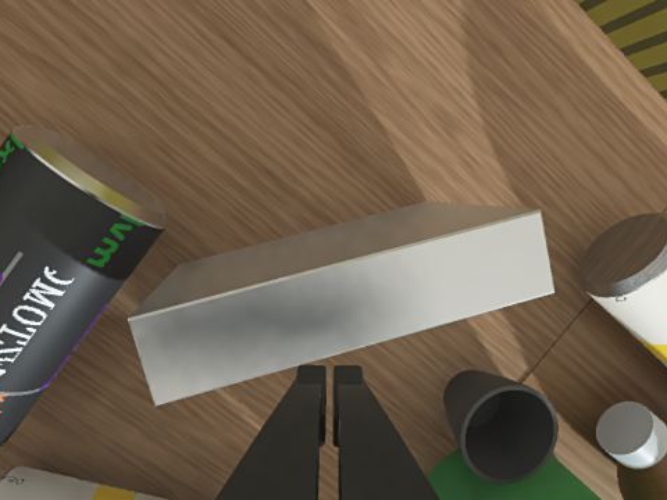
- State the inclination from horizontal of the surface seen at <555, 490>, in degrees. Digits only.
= 90
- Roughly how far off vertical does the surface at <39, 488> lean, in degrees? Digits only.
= 1
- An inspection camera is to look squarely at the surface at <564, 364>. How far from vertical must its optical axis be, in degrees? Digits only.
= 0
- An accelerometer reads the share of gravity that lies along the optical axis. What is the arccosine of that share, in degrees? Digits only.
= 12
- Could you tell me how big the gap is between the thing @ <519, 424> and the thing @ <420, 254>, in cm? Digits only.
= 5.9
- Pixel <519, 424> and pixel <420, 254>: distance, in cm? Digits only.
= 15.2
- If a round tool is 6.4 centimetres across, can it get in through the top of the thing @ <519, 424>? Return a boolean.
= false
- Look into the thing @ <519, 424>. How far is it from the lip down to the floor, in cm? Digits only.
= 3.7
